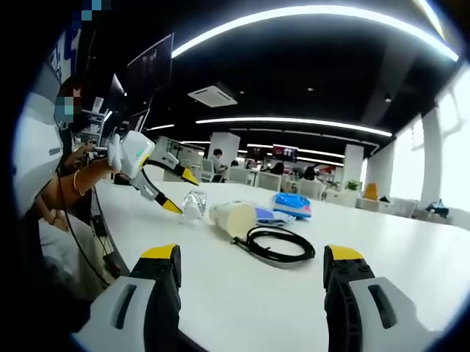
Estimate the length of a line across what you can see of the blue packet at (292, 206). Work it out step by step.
True size: about 13.3 cm
Endpoints: (272, 206), (311, 206)
Apparent size = 311 - 272 = 39 px
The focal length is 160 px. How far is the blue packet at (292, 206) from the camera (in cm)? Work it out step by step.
Depth = focal length * true size / apparent size = 160 * 13.3 / 39 = 54.6 cm
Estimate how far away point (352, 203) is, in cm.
278.4
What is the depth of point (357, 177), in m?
4.138
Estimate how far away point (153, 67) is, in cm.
61.7
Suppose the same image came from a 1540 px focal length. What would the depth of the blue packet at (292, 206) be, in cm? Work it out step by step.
Depth = focal length * true size / apparent size = 1540 * 13.3 / 39 = 525.2 cm
